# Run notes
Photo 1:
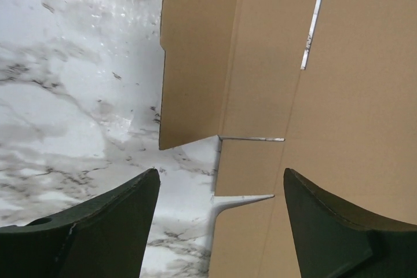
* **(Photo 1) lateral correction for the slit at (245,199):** Right
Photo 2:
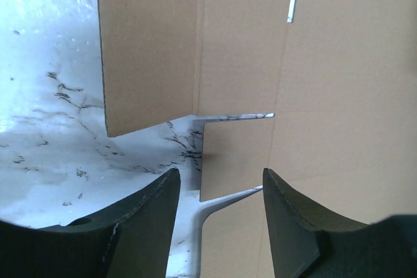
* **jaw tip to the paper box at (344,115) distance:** 12.8 cm
